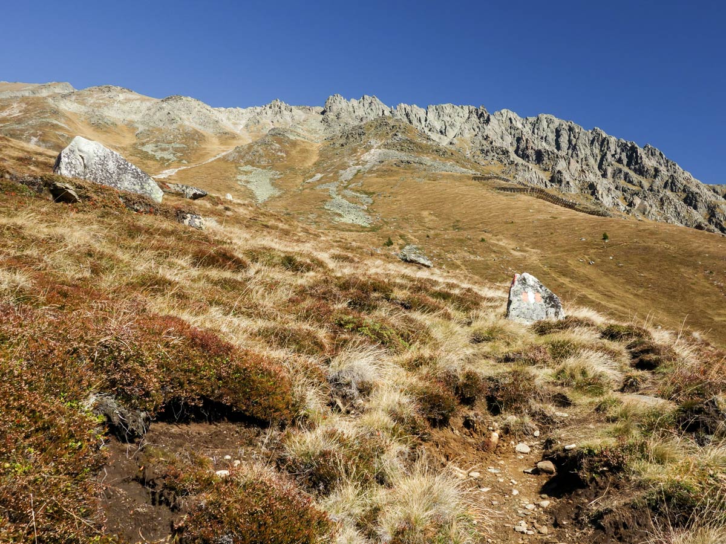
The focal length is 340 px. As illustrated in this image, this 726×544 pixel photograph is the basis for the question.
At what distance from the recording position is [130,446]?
3.05 metres

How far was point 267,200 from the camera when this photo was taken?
71438 millimetres

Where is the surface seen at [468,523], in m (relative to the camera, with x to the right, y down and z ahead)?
(1.13, 2.68, 3.58)

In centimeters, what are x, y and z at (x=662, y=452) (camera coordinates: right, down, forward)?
(351, 212, 393)

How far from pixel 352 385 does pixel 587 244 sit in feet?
146

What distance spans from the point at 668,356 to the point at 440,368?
18.8 feet

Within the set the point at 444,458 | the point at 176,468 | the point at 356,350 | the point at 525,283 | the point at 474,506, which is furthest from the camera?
the point at 525,283

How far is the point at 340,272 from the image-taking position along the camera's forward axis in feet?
44.4

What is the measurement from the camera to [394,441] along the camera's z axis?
15.1 feet

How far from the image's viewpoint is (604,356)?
7.83 meters

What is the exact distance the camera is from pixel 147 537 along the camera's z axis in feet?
8.12

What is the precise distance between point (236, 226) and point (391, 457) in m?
19.2

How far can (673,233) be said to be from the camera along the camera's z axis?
132 ft

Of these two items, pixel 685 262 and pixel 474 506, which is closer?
pixel 474 506

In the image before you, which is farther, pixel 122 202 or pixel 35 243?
pixel 122 202

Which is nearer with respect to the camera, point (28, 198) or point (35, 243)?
point (35, 243)

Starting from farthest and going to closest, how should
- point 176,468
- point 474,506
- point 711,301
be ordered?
1. point 711,301
2. point 474,506
3. point 176,468

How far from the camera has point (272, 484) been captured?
10.2ft

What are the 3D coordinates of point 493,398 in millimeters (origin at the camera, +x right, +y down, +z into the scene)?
(2463, 2384, 6312)

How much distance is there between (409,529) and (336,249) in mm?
20928

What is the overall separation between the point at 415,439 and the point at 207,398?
2.93 meters

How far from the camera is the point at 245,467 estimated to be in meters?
3.28

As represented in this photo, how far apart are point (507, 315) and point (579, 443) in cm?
817
